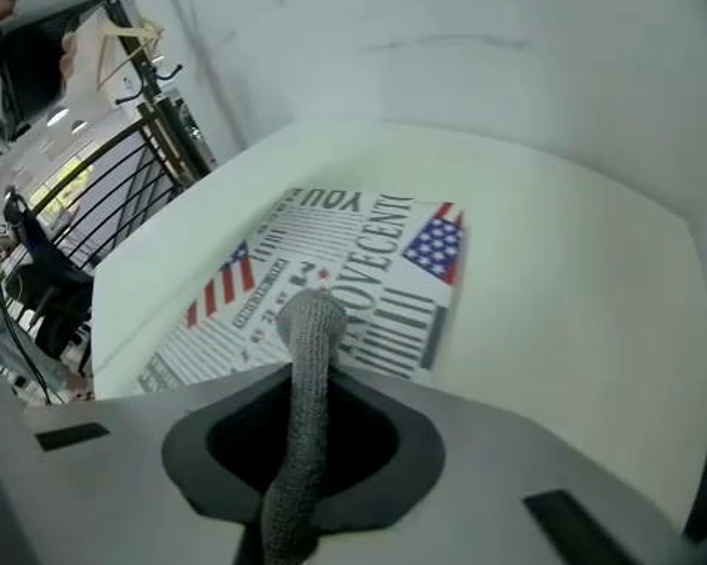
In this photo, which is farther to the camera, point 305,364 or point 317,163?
point 317,163

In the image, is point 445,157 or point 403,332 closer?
point 403,332

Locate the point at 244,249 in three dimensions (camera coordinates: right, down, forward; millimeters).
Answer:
(-94, -28, 179)

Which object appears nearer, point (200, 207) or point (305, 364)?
point (305, 364)

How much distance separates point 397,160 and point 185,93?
124.2 cm

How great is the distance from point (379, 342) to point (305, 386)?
47mm

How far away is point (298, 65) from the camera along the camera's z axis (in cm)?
35.7

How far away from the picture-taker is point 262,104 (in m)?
0.509

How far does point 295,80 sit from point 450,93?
1.189 feet

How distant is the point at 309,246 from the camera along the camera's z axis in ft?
0.551

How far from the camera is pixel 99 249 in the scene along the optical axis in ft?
5.529

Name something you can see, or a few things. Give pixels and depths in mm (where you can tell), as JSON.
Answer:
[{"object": "book", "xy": [383, 261], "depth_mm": 149}, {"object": "white table", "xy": [573, 283]}]

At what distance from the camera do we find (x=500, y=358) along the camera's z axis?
13.2 cm

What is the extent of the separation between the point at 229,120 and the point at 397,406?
1023 mm

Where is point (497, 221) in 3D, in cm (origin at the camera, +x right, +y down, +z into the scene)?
(13.5, -5.3, 19.3)

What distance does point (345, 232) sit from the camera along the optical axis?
0.169 m

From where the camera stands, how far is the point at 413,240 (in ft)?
0.509

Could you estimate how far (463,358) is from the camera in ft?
0.448
